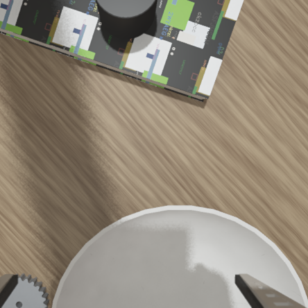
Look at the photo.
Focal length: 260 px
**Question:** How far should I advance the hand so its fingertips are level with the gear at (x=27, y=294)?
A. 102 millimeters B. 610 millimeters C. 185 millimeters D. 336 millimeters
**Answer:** A.

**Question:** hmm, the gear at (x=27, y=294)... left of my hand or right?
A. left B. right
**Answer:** A.

